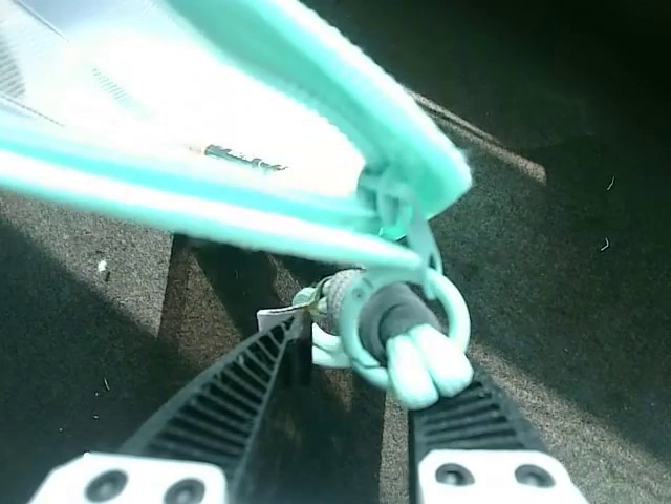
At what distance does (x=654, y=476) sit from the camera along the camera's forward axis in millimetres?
240

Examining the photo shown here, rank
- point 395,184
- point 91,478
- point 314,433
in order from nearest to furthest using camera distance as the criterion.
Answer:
point 91,478
point 395,184
point 314,433

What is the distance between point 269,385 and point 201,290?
16.7 cm

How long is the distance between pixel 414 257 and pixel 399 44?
245mm

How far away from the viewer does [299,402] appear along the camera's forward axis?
0.805 feet

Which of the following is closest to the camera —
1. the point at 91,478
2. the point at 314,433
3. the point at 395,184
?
the point at 91,478

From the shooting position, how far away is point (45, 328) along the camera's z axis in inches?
9.87

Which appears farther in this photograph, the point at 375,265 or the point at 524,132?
the point at 524,132

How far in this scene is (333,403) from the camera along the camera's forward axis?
24.5 cm

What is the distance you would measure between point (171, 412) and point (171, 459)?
0.037ft

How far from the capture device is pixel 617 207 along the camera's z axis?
27.9 cm

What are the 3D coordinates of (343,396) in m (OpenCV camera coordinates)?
(-0.004, 0.075, 0.246)

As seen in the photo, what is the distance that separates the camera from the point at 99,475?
0.239 feet

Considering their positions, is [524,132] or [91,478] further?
[524,132]

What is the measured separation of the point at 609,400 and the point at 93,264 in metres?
0.286

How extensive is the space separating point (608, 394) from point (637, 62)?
211 millimetres

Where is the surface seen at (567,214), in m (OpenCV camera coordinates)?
(0.126, -0.022, 0.277)

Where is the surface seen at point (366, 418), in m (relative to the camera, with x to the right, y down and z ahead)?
(0.008, 0.085, 0.244)

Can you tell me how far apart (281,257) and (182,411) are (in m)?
0.176

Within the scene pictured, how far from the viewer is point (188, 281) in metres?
0.259

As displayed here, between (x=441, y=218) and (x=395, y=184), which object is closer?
(x=395, y=184)

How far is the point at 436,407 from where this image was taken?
94mm

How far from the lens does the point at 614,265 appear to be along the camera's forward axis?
0.885 feet
